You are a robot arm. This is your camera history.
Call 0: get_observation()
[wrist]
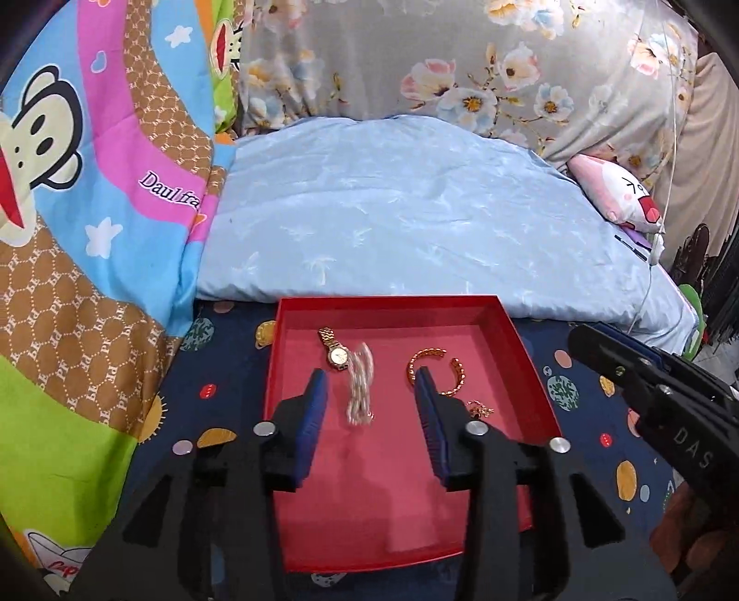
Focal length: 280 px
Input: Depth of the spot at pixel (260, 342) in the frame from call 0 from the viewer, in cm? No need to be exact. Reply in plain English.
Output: Roughly 29 cm from the viewpoint.
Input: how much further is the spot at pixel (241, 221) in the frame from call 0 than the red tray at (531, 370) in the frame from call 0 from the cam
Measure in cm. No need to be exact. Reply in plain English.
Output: The spot at pixel (241, 221) in the frame from call 0 sits 14 cm further back.
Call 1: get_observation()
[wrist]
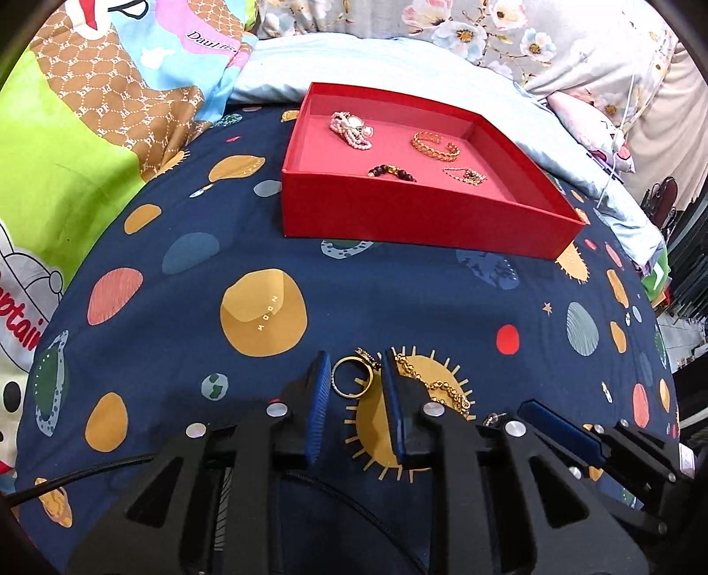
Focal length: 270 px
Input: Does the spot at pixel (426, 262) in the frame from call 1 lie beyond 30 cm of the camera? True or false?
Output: false
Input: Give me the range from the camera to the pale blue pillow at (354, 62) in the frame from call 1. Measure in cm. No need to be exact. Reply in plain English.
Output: It's about 42 cm away.
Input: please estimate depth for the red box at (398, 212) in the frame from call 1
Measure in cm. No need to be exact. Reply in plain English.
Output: Somewhere near 16 cm.
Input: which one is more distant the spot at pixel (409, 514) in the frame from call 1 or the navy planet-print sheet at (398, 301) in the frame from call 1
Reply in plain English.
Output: I think the navy planet-print sheet at (398, 301) in the frame from call 1.
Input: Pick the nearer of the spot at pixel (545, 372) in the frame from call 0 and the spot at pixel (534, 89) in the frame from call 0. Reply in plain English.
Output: The spot at pixel (545, 372) in the frame from call 0, I think.
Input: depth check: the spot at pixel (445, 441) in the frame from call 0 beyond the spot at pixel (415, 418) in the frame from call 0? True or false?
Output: false
